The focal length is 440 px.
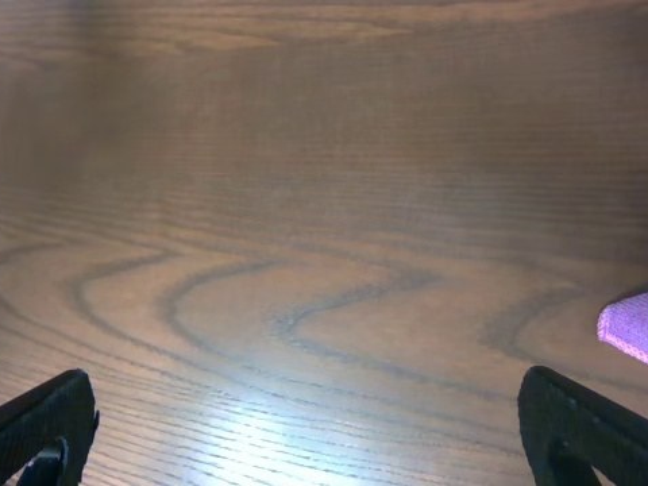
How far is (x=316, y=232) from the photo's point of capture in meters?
0.31

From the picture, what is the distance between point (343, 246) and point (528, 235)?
0.376 ft

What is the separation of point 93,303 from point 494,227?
307mm

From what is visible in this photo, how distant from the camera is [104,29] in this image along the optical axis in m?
0.41

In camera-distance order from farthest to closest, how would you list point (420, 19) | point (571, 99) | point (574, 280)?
point (420, 19)
point (571, 99)
point (574, 280)

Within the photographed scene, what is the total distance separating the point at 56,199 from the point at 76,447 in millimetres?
362

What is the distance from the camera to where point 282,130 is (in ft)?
1.09

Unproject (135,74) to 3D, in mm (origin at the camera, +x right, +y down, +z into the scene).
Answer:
(-171, -153, 386)

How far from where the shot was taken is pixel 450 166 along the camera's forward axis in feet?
0.96

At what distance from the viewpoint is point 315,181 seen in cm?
31.7

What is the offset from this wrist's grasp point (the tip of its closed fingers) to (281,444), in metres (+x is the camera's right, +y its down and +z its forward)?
(-0.022, 0.097, 0.190)

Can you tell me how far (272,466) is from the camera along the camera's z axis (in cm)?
28.3

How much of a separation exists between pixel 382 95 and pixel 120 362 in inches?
11.08

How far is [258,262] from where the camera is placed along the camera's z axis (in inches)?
12.43

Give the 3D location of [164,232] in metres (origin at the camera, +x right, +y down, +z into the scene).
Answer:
(-0.128, -0.008, 0.343)

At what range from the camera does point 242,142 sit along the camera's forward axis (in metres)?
0.34

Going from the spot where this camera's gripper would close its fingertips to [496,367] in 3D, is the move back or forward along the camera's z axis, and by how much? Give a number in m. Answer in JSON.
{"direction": "forward", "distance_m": 0.166}

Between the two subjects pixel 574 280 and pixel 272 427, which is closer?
pixel 574 280

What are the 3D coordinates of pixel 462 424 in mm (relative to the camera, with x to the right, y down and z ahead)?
(80, 106, 259)

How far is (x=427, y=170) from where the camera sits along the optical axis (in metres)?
0.30

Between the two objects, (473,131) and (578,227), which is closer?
(578,227)

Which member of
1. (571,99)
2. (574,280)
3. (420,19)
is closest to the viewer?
(574,280)

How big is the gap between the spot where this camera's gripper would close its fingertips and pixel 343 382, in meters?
0.20

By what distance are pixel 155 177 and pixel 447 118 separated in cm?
23.2

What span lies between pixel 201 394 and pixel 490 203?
0.23 m

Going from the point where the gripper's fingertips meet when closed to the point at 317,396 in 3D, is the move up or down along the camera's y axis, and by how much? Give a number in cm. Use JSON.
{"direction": "down", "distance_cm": 6.5}
